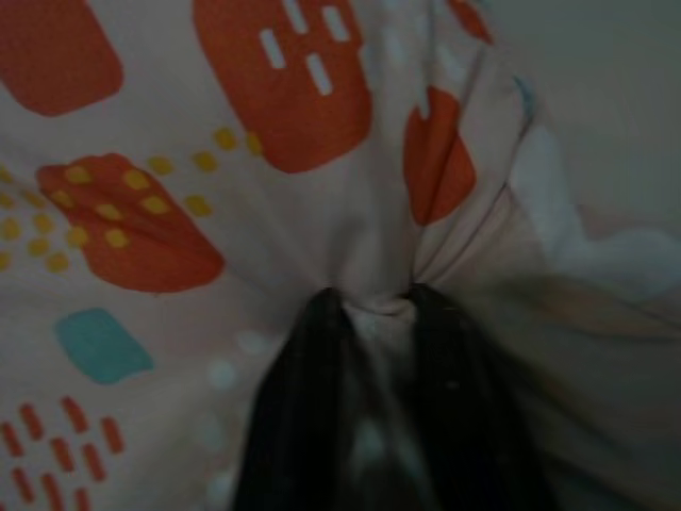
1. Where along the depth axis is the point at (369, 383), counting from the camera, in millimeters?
92 millimeters
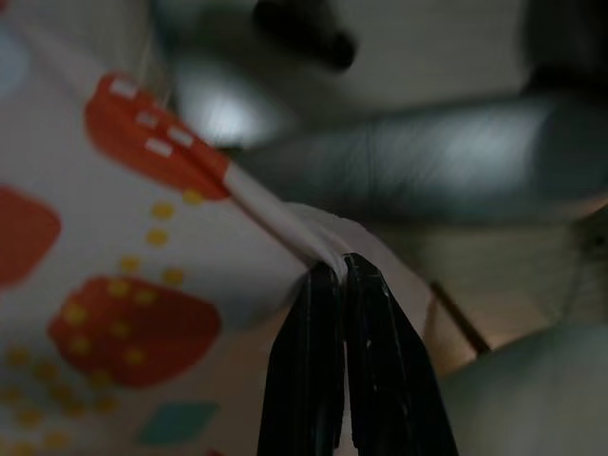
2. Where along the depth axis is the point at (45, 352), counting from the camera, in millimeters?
109 millimeters
